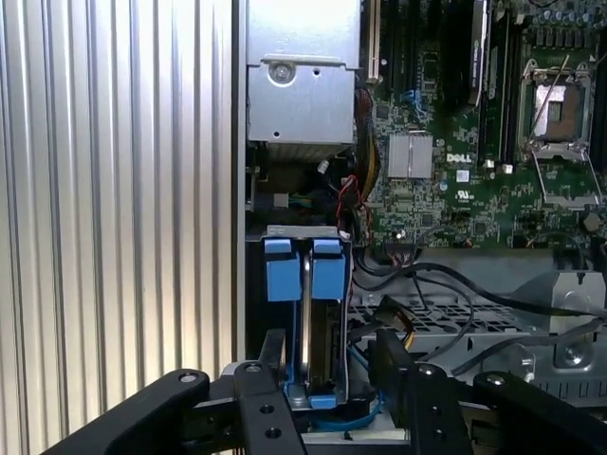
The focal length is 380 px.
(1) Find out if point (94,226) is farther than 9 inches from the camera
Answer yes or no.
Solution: Yes.
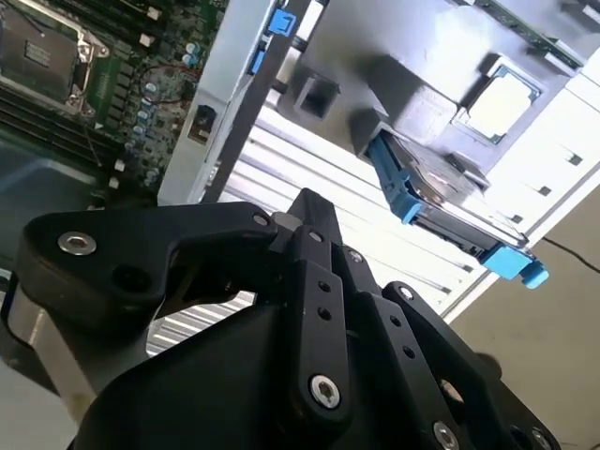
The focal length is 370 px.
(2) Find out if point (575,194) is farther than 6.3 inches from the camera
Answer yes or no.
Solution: Yes.
